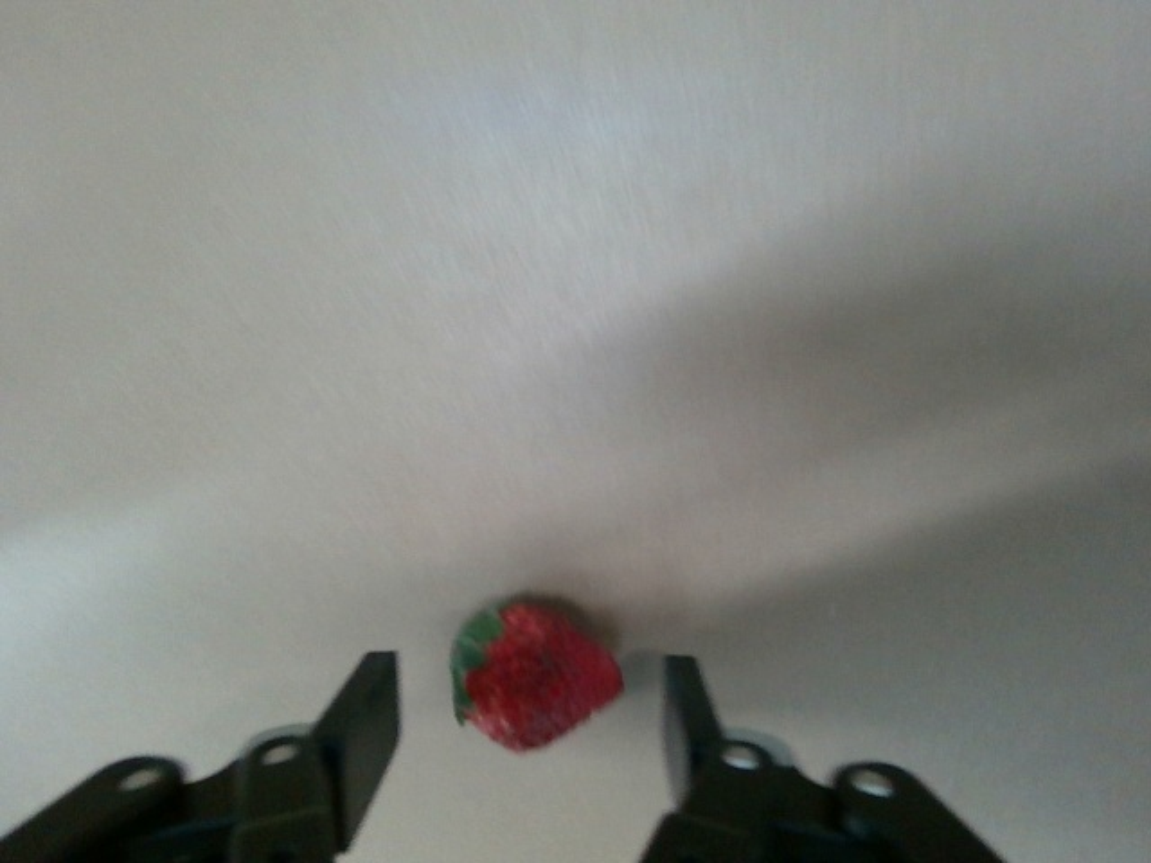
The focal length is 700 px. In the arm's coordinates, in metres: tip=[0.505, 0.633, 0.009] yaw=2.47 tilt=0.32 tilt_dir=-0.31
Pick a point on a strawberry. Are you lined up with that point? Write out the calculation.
Strawberry: pixel (529, 675)
Going straight down, the gripper lands at: (534, 687)
Error right in the picture ~ 0.000 m
Error up in the picture ~ 0.005 m
Picture right, in the arm's axes = (cos(yaw), sin(yaw)) = (cos(2.47), sin(2.47)) = (-0.783, 0.622)
Picture up, in the arm's axes = (-sin(yaw), cos(yaw)) = (-0.622, -0.783)
Move = error right * picture right + error up * picture up = 0.000 * (-0.783, 0.622) + 0.005 * (-0.622, -0.783) = (-0.003, -0.004) m
Target = tip + move = (0.505, 0.633) + (-0.003, -0.004) = (0.502, 0.629) m
Distance to move = sqrt((-0.003)**2 + (-0.004)**2) = 0.005 m
Lined up (within 0.02 m)? 0.005 < 0.02, so yes
